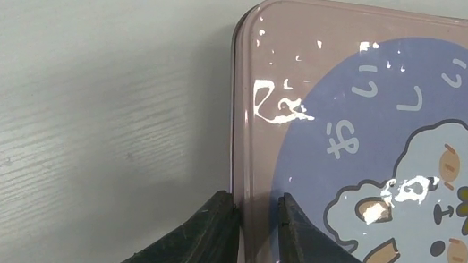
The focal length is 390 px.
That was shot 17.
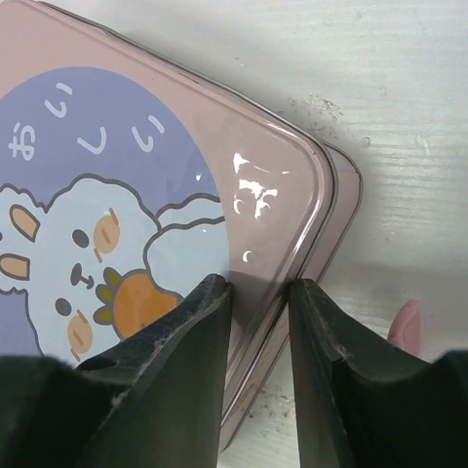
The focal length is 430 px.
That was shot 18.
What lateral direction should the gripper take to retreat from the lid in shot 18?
right
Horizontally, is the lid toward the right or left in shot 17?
right
